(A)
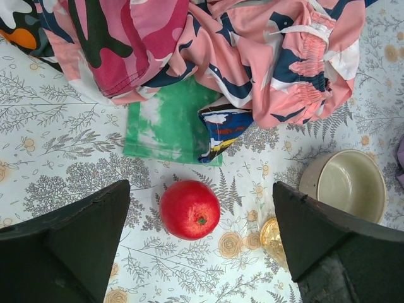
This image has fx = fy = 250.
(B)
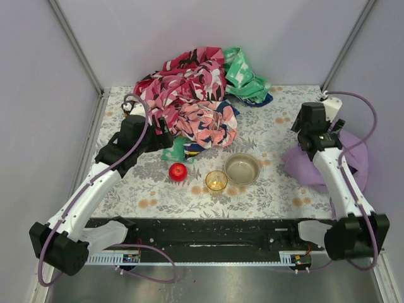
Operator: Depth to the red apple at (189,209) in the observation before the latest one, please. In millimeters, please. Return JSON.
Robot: {"value_mm": 300}
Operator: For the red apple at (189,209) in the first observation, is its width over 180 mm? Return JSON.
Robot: {"value": false}
